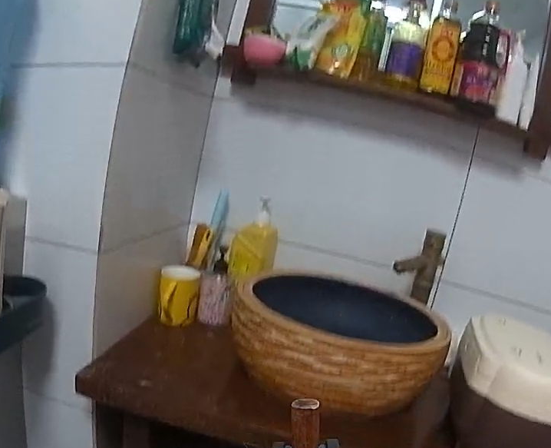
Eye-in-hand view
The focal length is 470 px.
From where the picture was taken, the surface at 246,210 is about 108.7cm away.
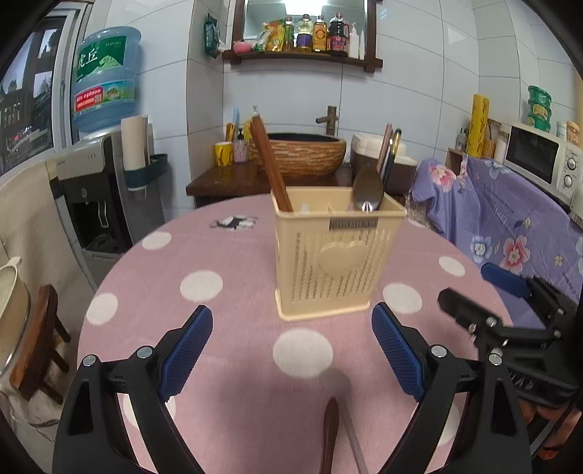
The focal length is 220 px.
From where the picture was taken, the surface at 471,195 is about 70.1cm away.
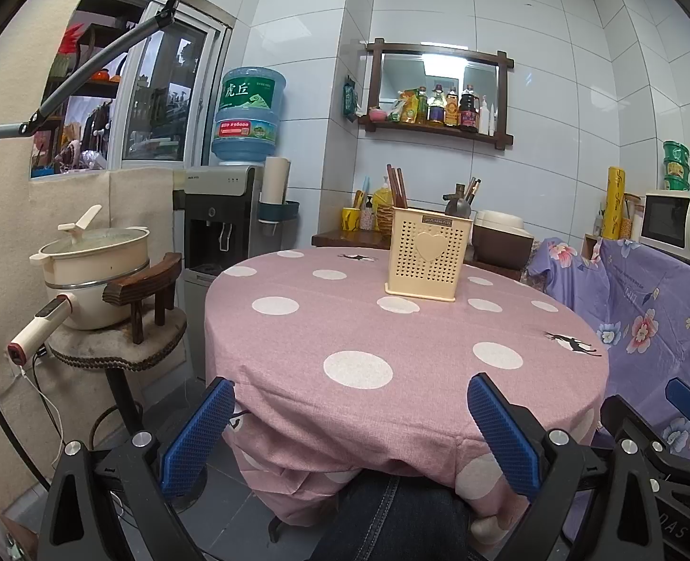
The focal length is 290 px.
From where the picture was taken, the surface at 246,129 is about 92.0cm away.
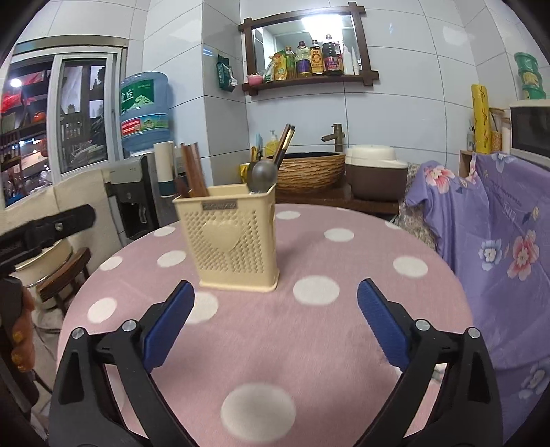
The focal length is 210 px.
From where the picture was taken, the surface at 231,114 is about 103.6cm away.
